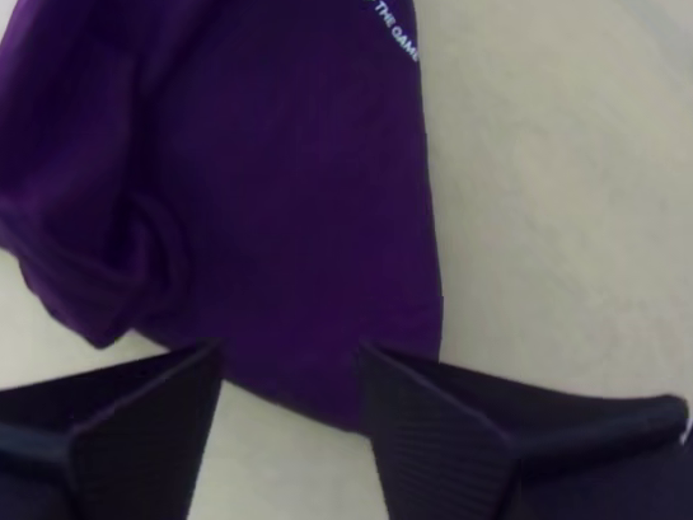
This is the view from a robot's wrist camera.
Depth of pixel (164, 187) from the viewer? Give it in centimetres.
19.6
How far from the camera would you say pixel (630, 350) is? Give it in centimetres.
23.8
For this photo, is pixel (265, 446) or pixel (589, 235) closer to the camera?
pixel (265, 446)
